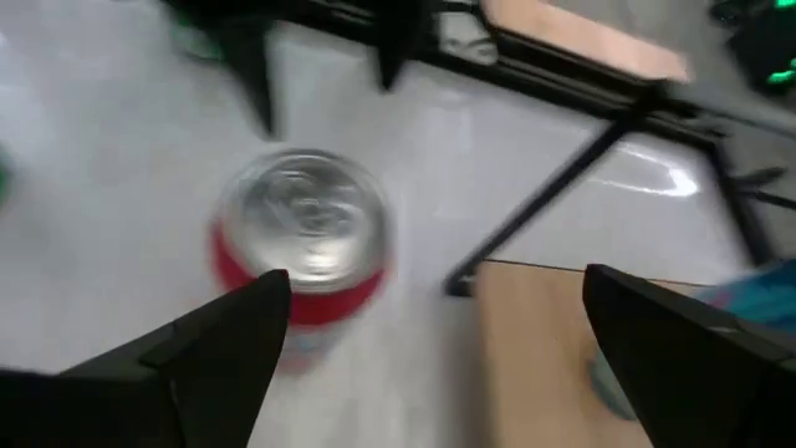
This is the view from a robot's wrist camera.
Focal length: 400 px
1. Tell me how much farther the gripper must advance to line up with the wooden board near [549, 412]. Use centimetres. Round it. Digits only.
6
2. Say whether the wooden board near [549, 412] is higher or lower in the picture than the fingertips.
lower
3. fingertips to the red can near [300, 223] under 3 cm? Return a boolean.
false
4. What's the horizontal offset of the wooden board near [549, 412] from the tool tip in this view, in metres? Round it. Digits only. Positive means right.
0.07
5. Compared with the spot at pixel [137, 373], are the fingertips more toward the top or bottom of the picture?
top
